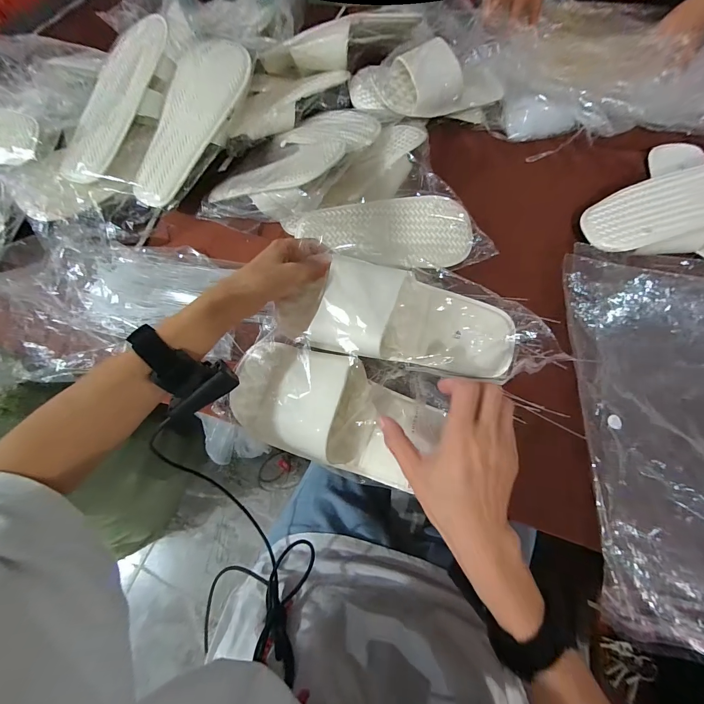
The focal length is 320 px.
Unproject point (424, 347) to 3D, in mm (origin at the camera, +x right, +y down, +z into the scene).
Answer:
(80, -5, 357)

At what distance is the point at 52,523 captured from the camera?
221 millimetres

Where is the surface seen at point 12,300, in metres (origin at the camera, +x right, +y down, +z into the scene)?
(-0.464, -0.071, 0.442)

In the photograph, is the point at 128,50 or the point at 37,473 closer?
the point at 37,473

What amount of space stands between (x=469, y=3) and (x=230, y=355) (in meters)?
0.723

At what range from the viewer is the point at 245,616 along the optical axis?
1.338 ft

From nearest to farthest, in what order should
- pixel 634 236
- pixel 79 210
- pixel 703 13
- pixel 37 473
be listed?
pixel 37 473, pixel 634 236, pixel 79 210, pixel 703 13

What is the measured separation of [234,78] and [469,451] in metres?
0.588

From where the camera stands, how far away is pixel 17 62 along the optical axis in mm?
469

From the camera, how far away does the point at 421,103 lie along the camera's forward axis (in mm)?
495

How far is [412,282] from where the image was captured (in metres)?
0.371

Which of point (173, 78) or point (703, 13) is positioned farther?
point (703, 13)

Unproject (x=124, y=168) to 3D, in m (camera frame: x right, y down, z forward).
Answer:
(-0.338, -0.273, 0.481)

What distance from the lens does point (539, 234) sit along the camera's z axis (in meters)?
0.464

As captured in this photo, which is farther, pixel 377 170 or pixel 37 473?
pixel 377 170

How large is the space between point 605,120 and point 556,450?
538 mm

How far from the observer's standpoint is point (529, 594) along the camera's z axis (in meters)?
0.235

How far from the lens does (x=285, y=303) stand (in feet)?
1.214

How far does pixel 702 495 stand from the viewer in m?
0.280

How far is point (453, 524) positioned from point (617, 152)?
609 millimetres

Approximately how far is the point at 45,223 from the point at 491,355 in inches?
25.08

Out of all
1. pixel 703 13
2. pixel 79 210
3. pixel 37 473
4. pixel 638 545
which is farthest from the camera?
pixel 703 13

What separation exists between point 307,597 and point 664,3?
1178 millimetres
